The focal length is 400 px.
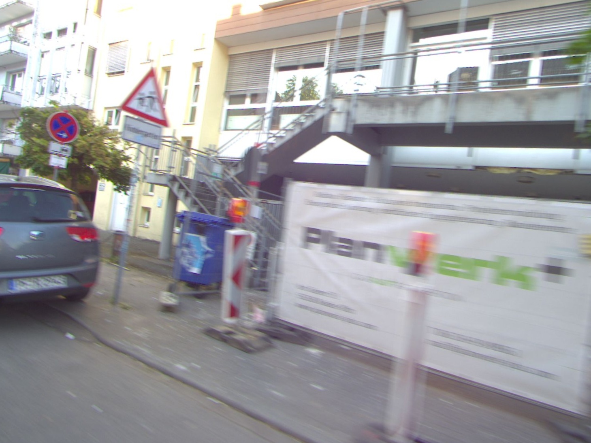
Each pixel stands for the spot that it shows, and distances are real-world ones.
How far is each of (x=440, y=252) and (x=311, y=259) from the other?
5.25 ft

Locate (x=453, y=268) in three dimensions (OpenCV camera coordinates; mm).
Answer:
(1572, 453, 3877)

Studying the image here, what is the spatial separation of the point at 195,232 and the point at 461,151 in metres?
7.51

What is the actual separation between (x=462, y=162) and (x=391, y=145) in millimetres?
1977

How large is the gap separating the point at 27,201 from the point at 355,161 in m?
9.26

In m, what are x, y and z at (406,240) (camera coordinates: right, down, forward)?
(1.17, 0.19, 4.16)

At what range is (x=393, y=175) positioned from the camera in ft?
44.7

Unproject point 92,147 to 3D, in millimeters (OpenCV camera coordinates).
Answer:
(-5374, -1909, 11110)

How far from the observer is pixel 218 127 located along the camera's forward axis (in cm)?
1591

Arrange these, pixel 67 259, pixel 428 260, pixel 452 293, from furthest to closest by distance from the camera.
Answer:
pixel 67 259 > pixel 452 293 > pixel 428 260

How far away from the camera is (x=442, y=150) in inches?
426

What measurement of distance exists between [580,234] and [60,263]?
5308mm

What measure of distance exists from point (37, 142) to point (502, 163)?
12.3 metres

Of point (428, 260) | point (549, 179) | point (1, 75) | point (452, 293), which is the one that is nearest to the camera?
point (428, 260)

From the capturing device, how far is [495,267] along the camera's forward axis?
3.64 metres

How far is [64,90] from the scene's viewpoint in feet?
64.9

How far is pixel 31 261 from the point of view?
14.7 ft

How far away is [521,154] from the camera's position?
969 centimetres

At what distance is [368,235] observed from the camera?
14.6 feet

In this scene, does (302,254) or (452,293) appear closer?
(452,293)

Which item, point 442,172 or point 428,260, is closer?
point 428,260

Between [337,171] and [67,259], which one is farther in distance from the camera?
[337,171]

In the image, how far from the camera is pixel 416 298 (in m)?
4.10
